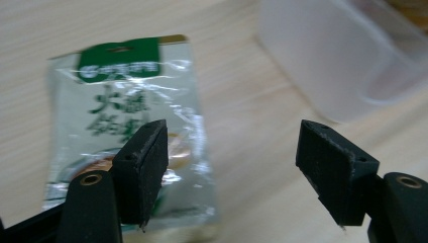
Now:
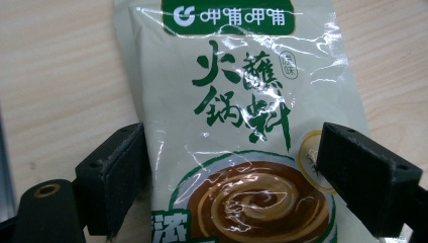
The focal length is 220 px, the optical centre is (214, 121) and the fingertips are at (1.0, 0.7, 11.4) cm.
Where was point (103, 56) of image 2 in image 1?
[40, 99]
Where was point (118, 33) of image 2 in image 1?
[50, 85]
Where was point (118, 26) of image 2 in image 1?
[50, 81]
